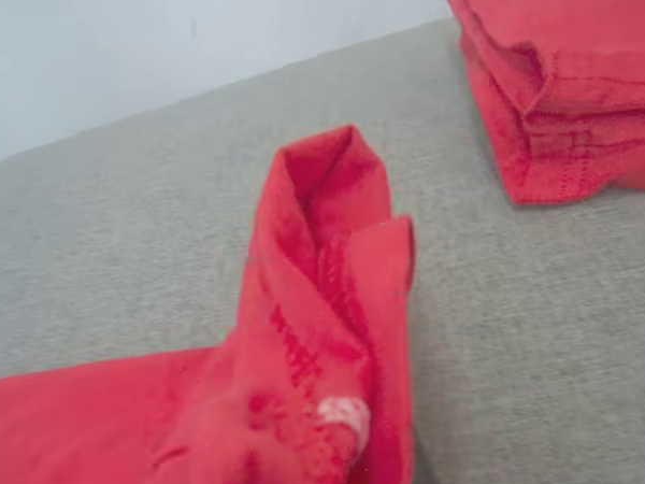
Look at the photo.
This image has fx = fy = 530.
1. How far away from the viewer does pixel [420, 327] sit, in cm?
16.0 cm
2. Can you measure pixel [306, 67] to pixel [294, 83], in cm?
2.4 cm
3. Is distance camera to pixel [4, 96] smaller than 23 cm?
no
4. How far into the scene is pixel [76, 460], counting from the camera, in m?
0.149 m
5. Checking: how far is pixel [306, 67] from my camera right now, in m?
0.360 m
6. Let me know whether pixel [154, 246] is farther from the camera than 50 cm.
no
